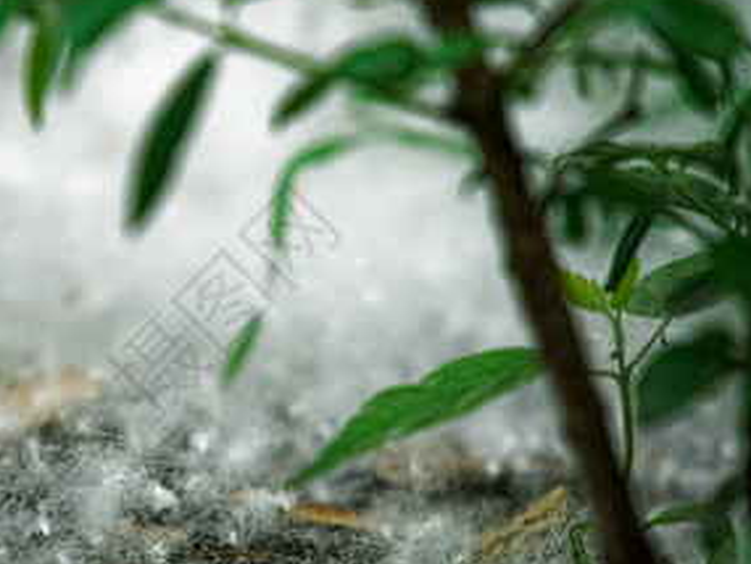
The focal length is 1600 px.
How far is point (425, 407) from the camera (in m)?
0.337
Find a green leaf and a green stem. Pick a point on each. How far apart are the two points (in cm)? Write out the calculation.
Green leaf: at (428, 404), depth ≈ 33.7 cm
Green stem: at (623, 394), depth ≈ 36.1 cm
Gap in the image plane ≈ 4.8 cm
Depth gap = 36.1 - 33.7 = 2.4 cm
Straight-line distance = sqrt(gap in the image plane^2 + depth gap^2) = sqrt(4.8^2 + 2.4^2) = 5.4 cm
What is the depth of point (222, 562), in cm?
43.8
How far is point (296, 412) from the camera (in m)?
0.548
